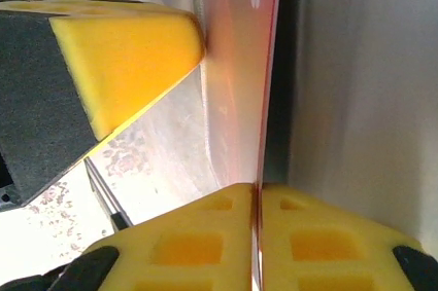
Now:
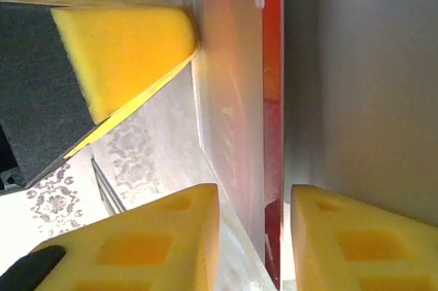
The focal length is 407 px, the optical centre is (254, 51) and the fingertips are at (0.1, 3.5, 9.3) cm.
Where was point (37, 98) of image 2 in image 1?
[35, 112]
